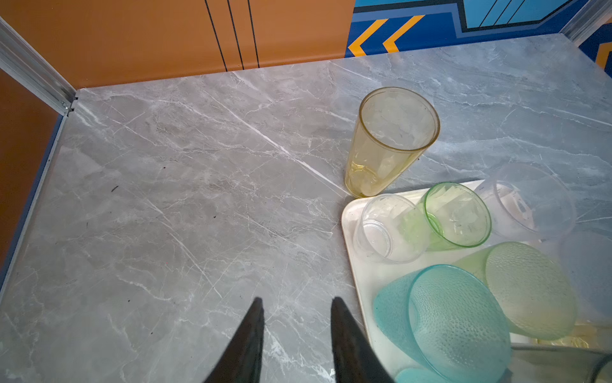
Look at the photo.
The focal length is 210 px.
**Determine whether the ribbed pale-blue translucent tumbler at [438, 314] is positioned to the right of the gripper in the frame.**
Yes

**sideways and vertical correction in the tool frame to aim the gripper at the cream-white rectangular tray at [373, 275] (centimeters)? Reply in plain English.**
Aligning the claw with the cream-white rectangular tray at [373, 275] in gripper coordinates takes 10.3cm right and 14.0cm down.

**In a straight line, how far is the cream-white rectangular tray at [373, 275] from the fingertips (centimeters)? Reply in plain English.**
The distance from the fingertips to the cream-white rectangular tray at [373, 275] is 22.7cm.

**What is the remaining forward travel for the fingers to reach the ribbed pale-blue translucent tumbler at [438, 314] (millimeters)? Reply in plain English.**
The axial distance from the jaws to the ribbed pale-blue translucent tumbler at [438, 314] is 48mm.

